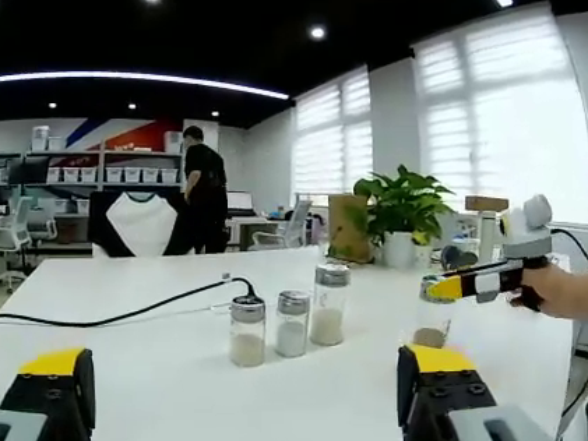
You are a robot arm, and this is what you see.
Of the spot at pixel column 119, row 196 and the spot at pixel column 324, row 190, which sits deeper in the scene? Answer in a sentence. Between the spot at pixel column 119, row 196 and the spot at pixel column 324, row 190, the greater distance from the camera belongs to the spot at pixel column 324, row 190.
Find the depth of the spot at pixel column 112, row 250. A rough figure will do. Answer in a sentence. The spot at pixel column 112, row 250 is at a depth of 943 mm.
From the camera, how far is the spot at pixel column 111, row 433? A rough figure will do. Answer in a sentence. From the lens, the spot at pixel column 111, row 433 is about 177 mm away.
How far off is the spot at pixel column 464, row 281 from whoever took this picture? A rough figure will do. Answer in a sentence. Seen from the camera, the spot at pixel column 464, row 281 lies at a depth of 306 mm.
